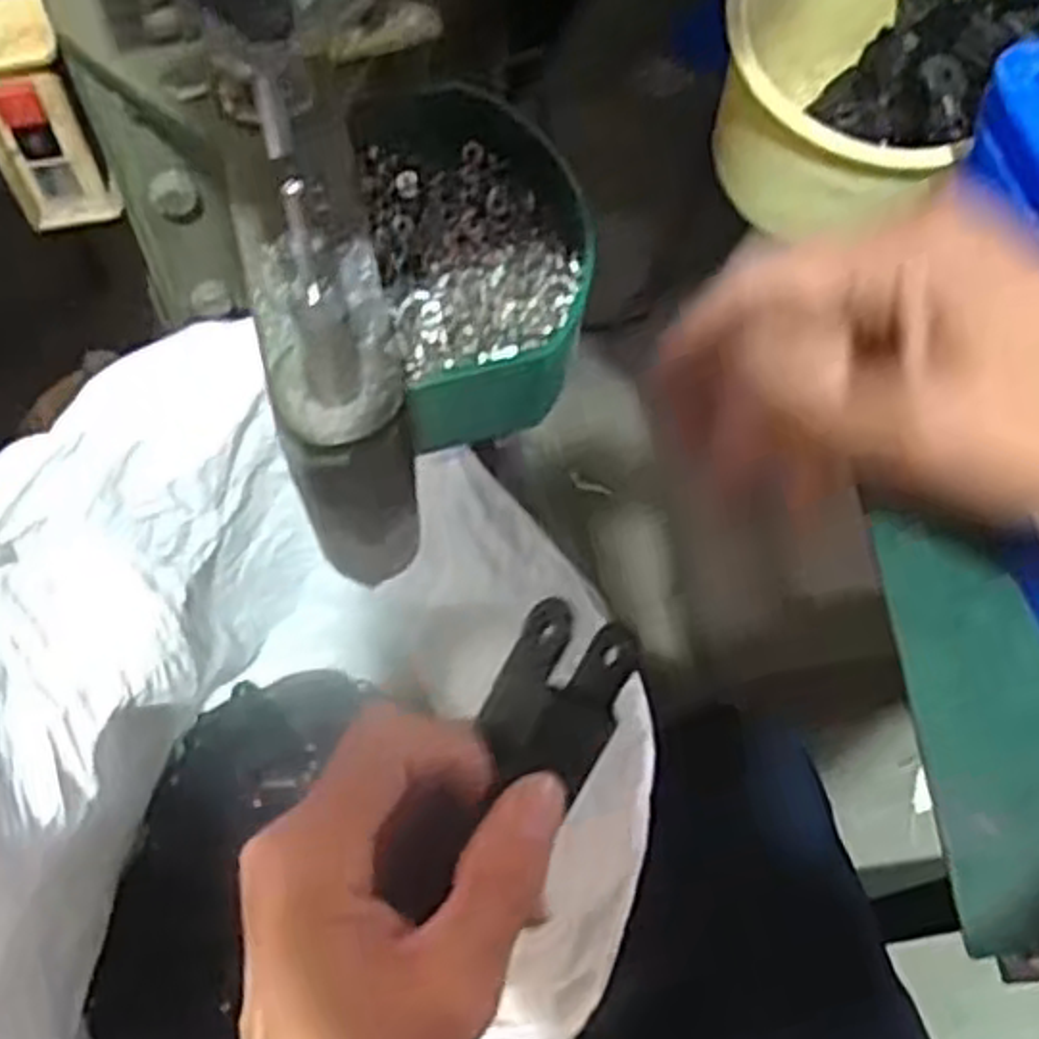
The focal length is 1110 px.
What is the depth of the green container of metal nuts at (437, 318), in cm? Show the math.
Edge pixels: (451, 83), (519, 433)
Real size ≈ 14.7 cm
Apparent size = √((519 − 451)² + (433 − 83)²) = 357 px
Depth = focal length × real size ÷ apparent size = 1110 × 14.7 ÷ 357 = 45.7 cm
